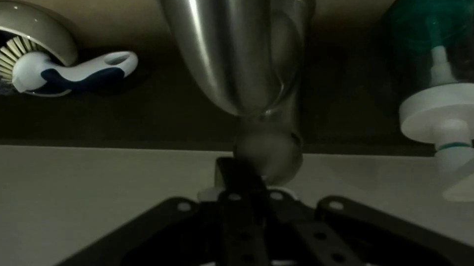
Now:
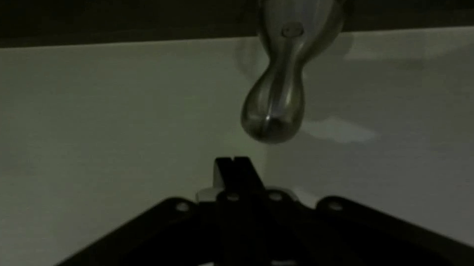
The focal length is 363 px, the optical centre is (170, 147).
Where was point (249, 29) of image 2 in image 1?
[229, 147]
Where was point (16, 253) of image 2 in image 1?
out of view
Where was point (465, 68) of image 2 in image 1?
[410, 190]
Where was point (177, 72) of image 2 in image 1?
[168, 177]
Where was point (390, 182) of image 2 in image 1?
out of view
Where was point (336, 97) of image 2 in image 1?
hidden
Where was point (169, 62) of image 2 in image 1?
[161, 167]
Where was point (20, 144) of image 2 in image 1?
[20, 236]
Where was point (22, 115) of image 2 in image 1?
[25, 208]
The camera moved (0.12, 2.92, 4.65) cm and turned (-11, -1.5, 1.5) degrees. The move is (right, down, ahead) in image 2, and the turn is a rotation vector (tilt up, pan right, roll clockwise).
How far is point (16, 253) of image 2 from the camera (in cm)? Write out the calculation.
Same point in image 1: out of view, so can't triangulate
Estimated depth ~ 36.2 cm
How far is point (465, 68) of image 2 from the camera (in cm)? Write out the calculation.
Same point in image 1: (410, 190)
Lens distortion: small
Corrected for the turn = (410, 190) rotated by (11, 1.5, -1.5) degrees = (423, 114)
Disparity in y = 114 - 68 = 46 px
Pixels from centre = 114 - 147 = -33 px
Depth = (focal length * move down - pixels from centre * move ahead) / disparity = (363 * 2.92 - (-33) * 4.65) / 46 = (1059.96 - (-153.45)) / 46 = 1213.41 / 46 = 26.4 cm
